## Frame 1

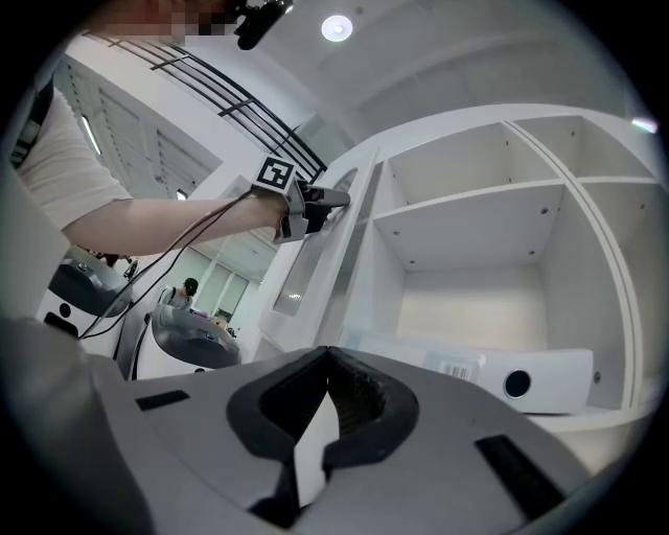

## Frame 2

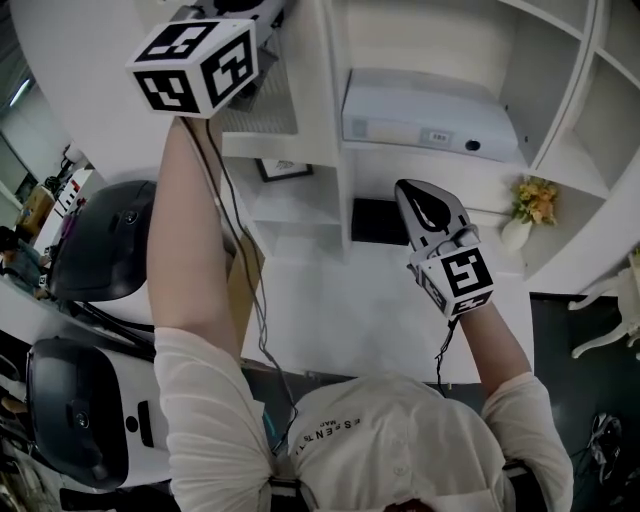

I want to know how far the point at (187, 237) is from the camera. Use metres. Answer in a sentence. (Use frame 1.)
Measured from the camera, the point at (187, 237) is 0.209 m away.

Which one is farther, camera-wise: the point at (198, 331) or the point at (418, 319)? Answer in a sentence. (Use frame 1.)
Between the point at (198, 331) and the point at (418, 319), the one lying at greater depth is the point at (198, 331).

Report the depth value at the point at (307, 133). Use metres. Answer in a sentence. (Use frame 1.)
Seen from the camera, the point at (307, 133) lies at a depth of 2.818 m.

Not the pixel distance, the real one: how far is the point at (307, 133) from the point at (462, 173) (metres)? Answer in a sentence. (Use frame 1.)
The distance from the point at (307, 133) to the point at (462, 173) is 3.703 m.

